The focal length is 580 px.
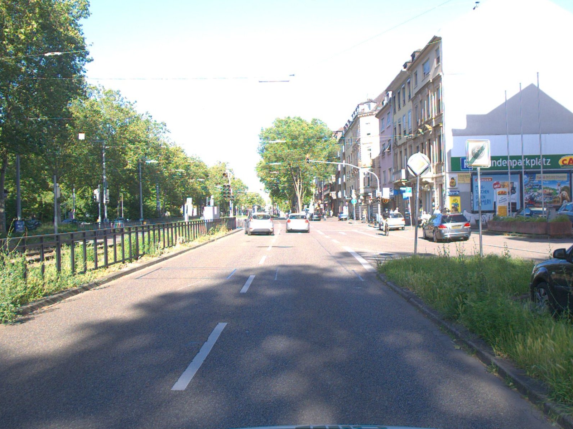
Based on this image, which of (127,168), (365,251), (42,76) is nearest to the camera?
(365,251)

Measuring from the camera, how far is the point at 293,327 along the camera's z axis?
756cm

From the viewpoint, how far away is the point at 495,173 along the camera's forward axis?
1696 inches

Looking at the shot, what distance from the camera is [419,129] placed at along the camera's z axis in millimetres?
49938

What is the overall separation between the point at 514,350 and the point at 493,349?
0.38 meters

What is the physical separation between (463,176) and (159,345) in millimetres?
39738

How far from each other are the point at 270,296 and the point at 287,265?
19.8 ft

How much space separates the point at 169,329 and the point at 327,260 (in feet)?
35.8

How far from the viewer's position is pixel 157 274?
14.1 m

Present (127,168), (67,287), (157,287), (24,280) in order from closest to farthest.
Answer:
(24,280)
(67,287)
(157,287)
(127,168)

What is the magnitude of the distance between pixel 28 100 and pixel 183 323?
38.1 meters

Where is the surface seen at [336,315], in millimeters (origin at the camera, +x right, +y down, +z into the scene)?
(720, 1406, 8395)

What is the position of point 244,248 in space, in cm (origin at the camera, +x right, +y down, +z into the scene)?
(-170, 133, 2380)

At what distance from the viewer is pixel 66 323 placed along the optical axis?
801 centimetres

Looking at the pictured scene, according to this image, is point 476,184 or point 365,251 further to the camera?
point 476,184

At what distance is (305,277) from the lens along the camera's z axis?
1320 centimetres

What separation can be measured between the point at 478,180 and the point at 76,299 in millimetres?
37966

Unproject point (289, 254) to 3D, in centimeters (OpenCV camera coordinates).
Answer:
(12, 135, 2068)

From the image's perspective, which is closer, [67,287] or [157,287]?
[67,287]

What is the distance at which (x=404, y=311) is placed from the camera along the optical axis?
8.85 meters

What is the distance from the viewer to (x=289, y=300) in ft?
32.3

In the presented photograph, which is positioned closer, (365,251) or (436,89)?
(365,251)

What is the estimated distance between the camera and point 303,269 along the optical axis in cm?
1523
